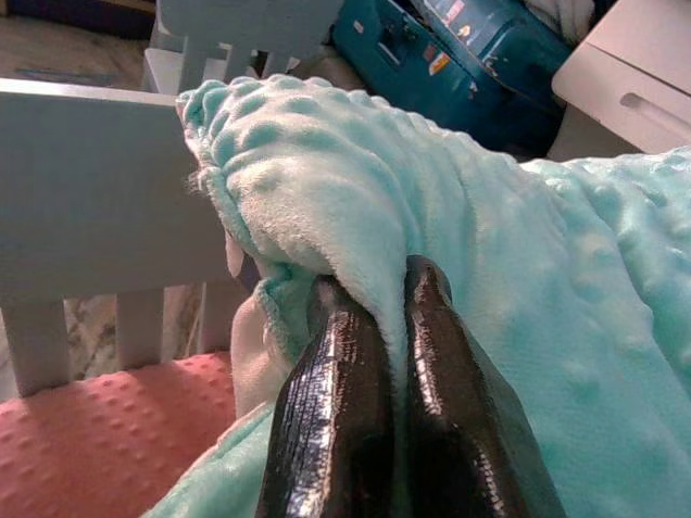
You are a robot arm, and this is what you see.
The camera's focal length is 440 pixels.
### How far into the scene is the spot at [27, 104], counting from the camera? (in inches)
Its depth is about 12.6 in.

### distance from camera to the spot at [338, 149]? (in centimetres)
About 11.1 cm from the camera.

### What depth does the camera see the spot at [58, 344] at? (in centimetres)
The depth is 46.0 cm.

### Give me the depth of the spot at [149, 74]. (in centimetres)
106.3 cm.

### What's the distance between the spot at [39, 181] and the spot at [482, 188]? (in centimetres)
36.2 cm or so.

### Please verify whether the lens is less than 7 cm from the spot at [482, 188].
no

